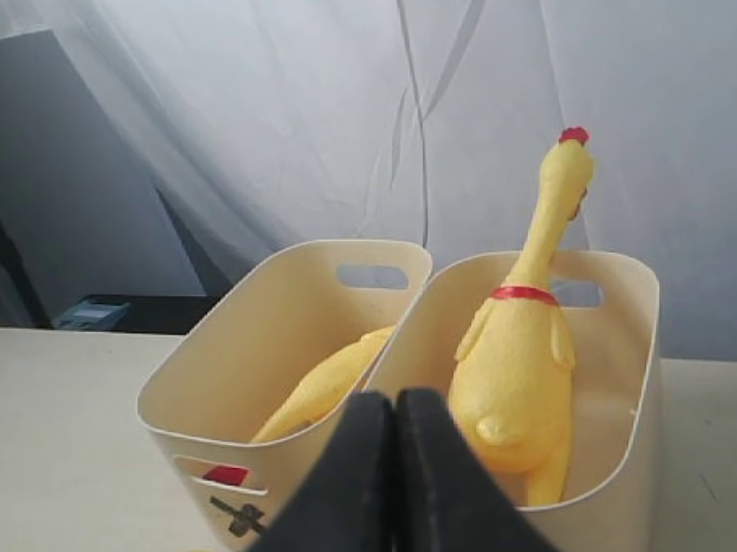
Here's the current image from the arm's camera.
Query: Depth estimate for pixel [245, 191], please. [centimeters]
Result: 101.2cm.
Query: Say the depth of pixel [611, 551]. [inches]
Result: 18.0in.
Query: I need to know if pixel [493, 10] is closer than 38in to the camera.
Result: Yes.
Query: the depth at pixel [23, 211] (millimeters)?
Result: 1423mm.
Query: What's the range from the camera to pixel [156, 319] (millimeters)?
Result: 1375mm.
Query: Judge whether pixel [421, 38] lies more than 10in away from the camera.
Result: Yes.
